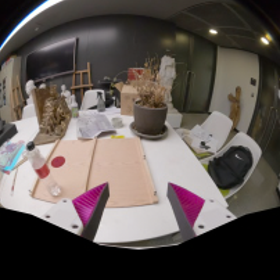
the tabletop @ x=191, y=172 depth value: 54.8 cm.
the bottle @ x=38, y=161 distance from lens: 27.9 cm.
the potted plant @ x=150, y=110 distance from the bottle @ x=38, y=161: 61.2 cm.
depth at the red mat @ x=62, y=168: 50.3 cm.
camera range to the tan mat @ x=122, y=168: 55.2 cm.
